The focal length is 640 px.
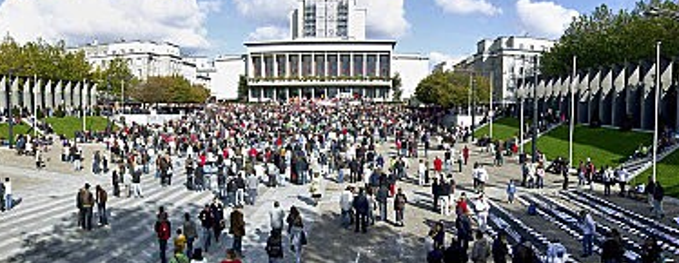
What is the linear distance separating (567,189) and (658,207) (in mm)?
6837

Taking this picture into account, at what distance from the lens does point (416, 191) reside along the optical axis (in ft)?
91.1

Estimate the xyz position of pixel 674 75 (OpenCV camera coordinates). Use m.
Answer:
(24.03, -4.04, 45.39)

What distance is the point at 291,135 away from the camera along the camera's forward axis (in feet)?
155

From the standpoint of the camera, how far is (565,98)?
62144 millimetres

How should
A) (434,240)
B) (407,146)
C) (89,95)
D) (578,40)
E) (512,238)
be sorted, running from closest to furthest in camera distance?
(434,240), (512,238), (407,146), (578,40), (89,95)

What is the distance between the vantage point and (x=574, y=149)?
1615 inches

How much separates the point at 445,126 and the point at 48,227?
54985 millimetres

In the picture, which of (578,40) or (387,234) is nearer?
(387,234)

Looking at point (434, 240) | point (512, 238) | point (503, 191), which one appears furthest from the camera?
point (503, 191)

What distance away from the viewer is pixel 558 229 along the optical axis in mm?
19886

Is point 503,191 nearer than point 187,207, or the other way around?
point 187,207

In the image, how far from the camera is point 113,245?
1748 centimetres

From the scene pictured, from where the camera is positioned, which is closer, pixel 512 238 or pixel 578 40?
pixel 512 238

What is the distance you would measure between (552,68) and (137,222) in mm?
62379

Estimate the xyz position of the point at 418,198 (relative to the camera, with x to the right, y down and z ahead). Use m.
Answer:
(3.20, 2.72, 25.78)

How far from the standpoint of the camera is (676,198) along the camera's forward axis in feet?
81.7

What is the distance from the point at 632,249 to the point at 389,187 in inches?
332

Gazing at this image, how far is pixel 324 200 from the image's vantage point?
83.5 feet

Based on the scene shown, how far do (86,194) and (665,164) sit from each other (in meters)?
25.9

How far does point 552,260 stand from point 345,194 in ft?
28.2

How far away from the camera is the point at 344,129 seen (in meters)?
52.2

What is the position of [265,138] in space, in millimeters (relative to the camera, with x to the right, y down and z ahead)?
(-5258, 542, 46574)
